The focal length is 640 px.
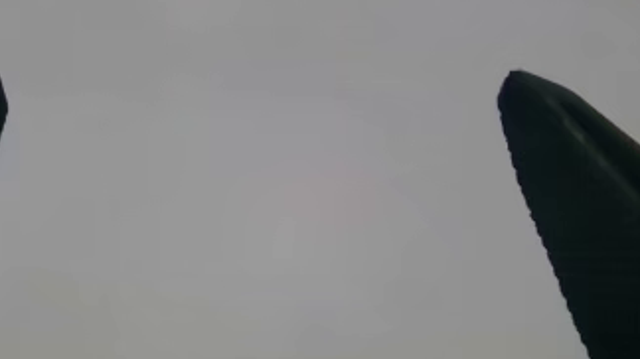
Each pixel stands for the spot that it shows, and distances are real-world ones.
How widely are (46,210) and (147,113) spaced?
73mm

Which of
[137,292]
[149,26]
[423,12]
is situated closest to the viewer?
[137,292]

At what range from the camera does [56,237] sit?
0.25 meters

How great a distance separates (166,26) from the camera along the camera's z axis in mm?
352

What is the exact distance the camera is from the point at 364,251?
0.918 feet

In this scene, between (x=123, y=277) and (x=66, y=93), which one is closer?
(x=123, y=277)

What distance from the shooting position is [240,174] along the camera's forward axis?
293mm

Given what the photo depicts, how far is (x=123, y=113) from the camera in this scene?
0.988 feet

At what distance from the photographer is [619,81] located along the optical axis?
0.40 meters

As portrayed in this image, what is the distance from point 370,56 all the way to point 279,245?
0.14 meters

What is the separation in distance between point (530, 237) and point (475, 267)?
0.03m

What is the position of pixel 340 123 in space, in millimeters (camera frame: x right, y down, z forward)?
(9, -29, 328)

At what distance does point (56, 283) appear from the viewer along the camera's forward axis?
0.777ft

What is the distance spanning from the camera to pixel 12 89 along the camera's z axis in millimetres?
295

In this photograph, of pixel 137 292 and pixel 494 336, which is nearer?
pixel 137 292

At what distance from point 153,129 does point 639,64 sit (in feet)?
0.96

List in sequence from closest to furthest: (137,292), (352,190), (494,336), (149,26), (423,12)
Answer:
1. (137,292)
2. (494,336)
3. (352,190)
4. (149,26)
5. (423,12)

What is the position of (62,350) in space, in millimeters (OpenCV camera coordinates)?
(-92, 61, 222)

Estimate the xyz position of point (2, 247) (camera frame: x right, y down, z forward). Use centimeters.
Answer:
(-12.6, 2.8, 24.1)

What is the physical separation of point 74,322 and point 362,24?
24.5 centimetres

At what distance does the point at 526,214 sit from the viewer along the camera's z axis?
313mm

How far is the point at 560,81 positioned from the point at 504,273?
0.15 m

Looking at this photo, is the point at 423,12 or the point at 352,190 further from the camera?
the point at 423,12
